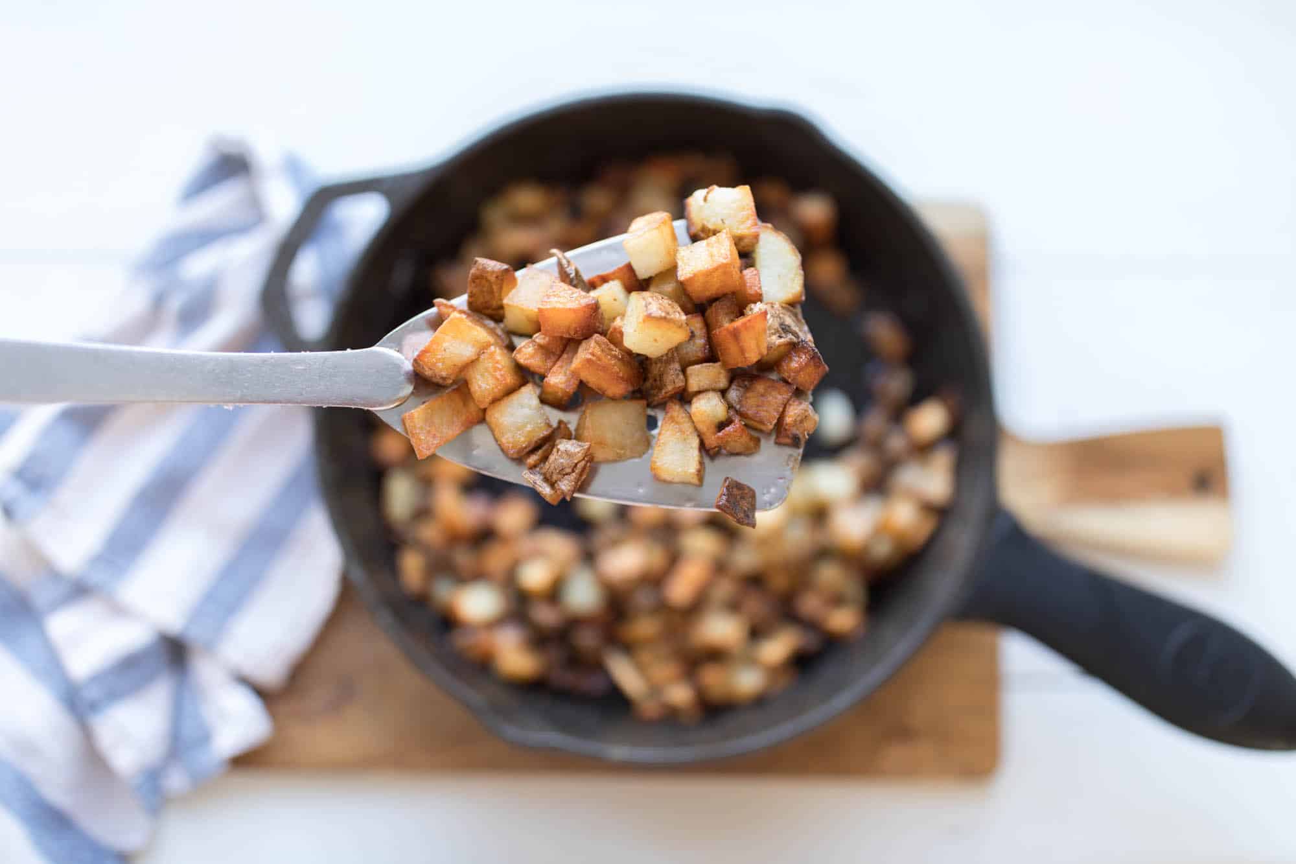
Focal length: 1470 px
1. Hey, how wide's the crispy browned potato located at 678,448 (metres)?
0.015
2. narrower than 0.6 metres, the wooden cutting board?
yep
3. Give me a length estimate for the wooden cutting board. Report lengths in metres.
0.423
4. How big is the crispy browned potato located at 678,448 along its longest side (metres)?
0.025
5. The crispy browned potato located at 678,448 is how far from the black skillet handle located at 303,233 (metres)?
0.199
